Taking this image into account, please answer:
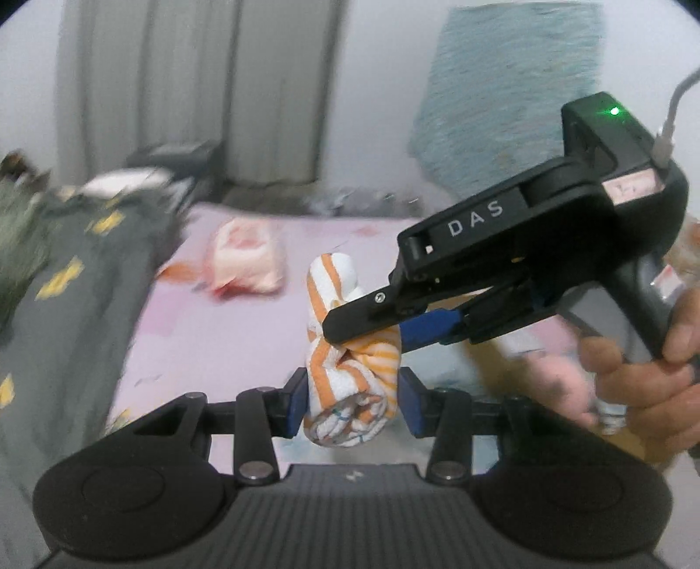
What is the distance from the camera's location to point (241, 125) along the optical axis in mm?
2012

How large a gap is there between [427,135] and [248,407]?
2034 mm

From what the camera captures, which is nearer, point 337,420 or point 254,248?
point 337,420

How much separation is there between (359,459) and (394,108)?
212.4cm

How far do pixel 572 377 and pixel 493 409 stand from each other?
315 millimetres

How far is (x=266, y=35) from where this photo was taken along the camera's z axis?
1.644 m

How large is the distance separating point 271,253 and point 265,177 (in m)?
2.037

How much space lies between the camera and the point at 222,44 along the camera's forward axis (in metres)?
1.615

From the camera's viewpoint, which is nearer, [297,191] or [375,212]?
[375,212]

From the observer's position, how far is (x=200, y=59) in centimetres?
164.4

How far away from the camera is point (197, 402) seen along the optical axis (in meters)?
0.088

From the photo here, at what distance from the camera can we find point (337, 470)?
0.197 ft

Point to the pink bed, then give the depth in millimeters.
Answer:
(245, 324), 419 millimeters

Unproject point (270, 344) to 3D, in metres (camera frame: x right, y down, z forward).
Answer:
(-0.104, 0.061, 0.400)

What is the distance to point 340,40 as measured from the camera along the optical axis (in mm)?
1624

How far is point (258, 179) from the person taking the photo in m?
2.274

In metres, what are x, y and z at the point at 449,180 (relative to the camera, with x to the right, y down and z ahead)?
(0.522, -0.632, 1.653)

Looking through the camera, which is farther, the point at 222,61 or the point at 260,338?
the point at 222,61
